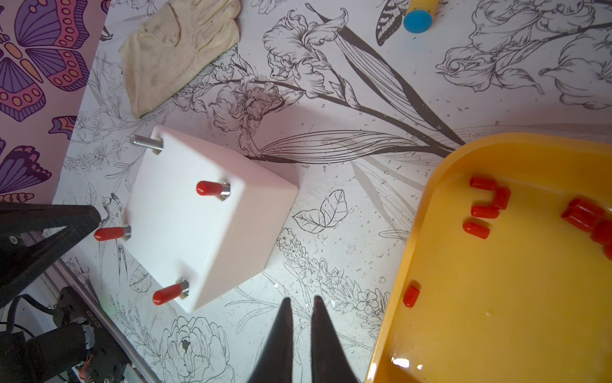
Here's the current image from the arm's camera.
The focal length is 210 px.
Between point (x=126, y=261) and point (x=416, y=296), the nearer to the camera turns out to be point (x=416, y=296).
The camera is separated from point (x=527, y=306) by 6.9 in.
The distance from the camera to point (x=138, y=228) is 7.4 in.
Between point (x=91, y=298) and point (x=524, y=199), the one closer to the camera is point (x=524, y=199).
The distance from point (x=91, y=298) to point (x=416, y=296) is 20.8 in.
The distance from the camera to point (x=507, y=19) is 7.6 in.
